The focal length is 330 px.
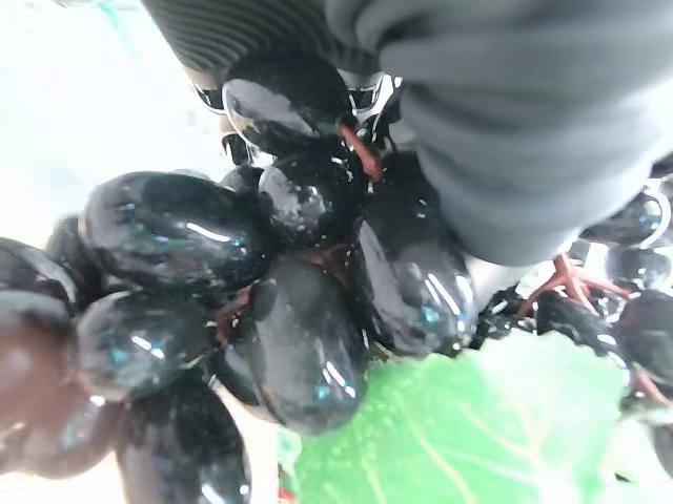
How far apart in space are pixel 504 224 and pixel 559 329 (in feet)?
0.147

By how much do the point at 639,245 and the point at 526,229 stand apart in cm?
7.7

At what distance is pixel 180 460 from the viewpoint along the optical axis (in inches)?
2.41

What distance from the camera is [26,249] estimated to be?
0.072 m

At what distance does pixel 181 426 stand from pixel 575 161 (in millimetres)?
82

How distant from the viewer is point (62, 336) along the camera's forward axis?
2.45 inches

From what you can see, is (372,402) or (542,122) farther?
(372,402)

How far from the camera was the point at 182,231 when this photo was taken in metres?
0.063

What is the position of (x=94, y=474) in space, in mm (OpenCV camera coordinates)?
(-58, 48, 77)

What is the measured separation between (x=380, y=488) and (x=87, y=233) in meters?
0.076

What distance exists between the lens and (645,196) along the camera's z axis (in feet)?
0.309

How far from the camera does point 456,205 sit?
0.205 feet

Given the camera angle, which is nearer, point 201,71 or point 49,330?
point 49,330

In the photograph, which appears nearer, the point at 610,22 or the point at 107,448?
the point at 610,22

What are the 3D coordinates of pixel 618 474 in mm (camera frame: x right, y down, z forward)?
(94, 70, 111)

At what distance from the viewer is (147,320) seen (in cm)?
6.1

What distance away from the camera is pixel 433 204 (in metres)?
0.069

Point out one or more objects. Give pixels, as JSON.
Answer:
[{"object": "green leaf", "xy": [463, 421]}]
